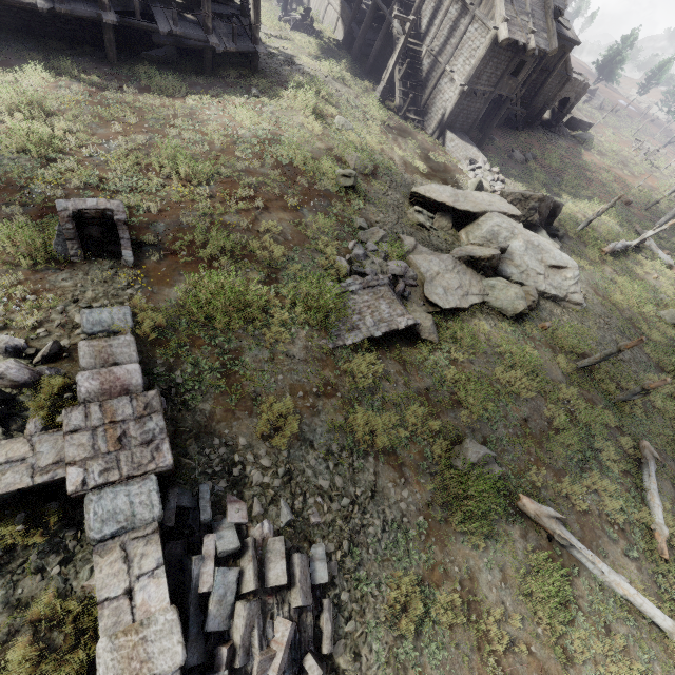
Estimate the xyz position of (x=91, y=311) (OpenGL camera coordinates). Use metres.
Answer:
(-5.08, 0.53, -6.96)

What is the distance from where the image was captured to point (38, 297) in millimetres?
7168

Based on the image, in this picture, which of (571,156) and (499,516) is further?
(571,156)

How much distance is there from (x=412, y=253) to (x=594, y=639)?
12210 millimetres

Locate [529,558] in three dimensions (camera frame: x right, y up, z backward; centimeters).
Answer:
(444, -510, -779)

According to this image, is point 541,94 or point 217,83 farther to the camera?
point 541,94

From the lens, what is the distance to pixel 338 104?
19312mm

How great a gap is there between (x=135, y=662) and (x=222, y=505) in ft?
7.03

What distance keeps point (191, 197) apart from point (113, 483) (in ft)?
29.5

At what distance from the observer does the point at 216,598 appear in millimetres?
4848

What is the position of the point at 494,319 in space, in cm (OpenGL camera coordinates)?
(618, 73, -1331)

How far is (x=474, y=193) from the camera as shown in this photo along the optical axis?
17.6 m

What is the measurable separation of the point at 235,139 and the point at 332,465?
13.0m

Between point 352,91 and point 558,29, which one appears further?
point 558,29

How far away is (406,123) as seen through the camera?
23.4 metres

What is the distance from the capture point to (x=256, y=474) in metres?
6.36

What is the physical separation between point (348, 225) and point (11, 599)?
12.7 metres

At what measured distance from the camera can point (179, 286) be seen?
8.42 m

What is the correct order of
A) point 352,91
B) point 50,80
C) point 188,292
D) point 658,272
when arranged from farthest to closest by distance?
point 658,272
point 352,91
point 50,80
point 188,292

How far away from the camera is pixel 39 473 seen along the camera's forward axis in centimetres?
462

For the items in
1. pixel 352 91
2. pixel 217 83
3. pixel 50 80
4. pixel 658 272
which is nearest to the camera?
pixel 50 80

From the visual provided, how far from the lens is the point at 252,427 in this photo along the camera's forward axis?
6.98 metres

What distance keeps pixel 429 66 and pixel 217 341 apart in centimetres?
2637
